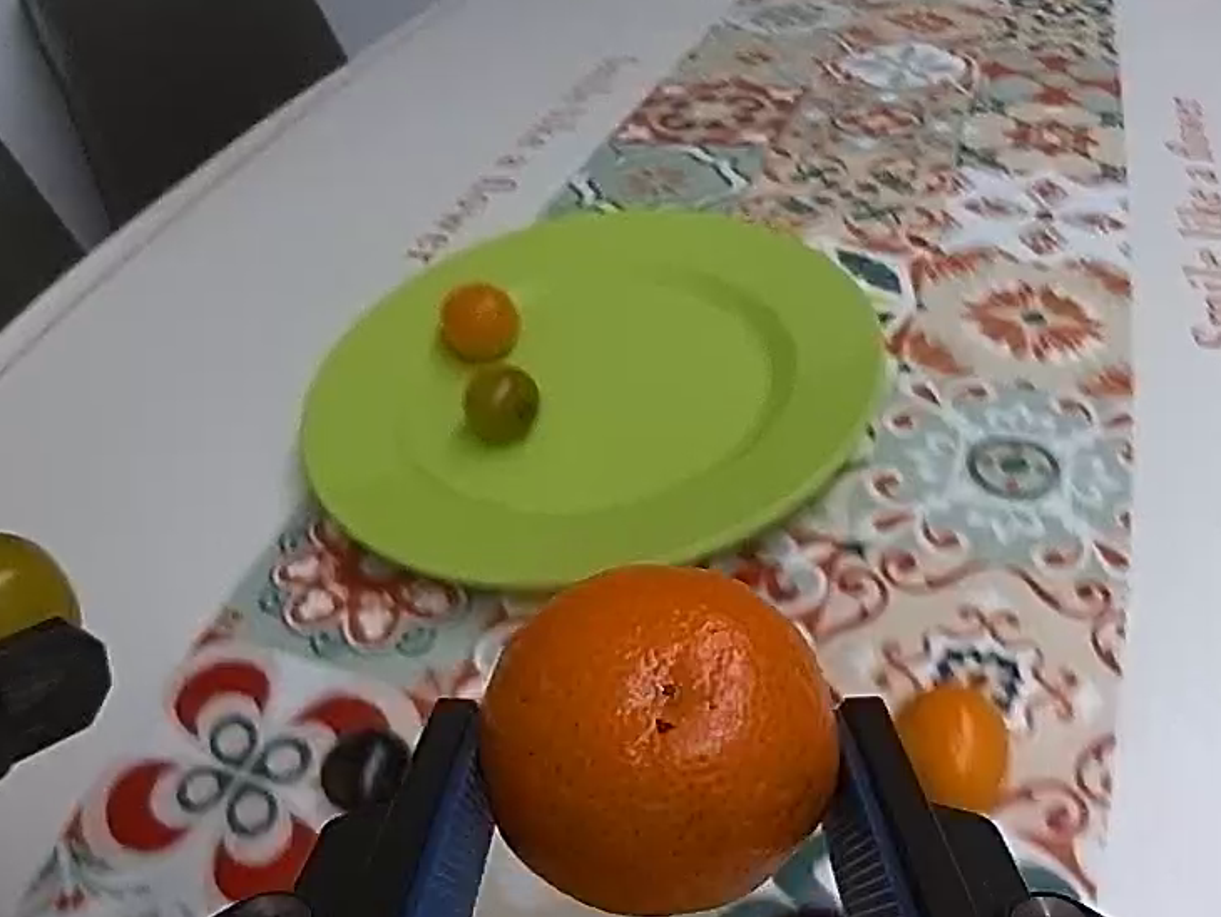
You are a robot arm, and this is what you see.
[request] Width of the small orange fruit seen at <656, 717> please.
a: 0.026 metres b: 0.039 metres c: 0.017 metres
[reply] b
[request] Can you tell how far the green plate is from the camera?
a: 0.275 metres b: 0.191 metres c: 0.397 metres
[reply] c
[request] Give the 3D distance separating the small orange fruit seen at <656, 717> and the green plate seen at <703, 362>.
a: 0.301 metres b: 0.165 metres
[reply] a
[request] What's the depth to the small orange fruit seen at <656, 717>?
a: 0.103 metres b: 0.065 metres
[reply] a
